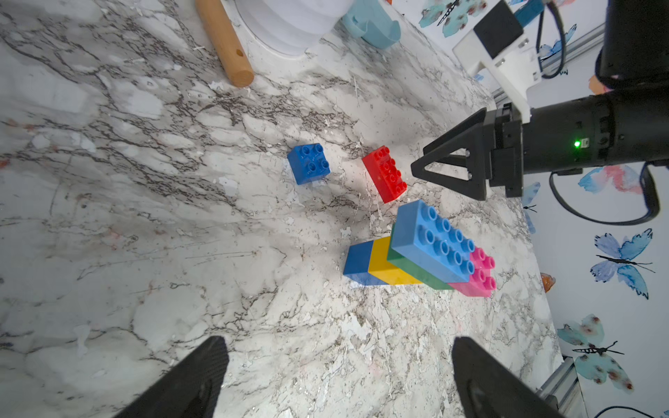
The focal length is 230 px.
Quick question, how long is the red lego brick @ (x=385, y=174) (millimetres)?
63 millimetres or so.

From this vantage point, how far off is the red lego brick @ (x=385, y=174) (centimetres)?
Approximately 29.7 centimetres.

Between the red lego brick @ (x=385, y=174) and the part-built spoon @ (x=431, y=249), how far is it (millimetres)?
I get 160 millimetres.

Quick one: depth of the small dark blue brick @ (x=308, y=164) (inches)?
It's 8.9 inches away.

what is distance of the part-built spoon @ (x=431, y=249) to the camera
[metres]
0.153 metres or so.

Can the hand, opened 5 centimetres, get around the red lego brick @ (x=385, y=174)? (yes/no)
yes

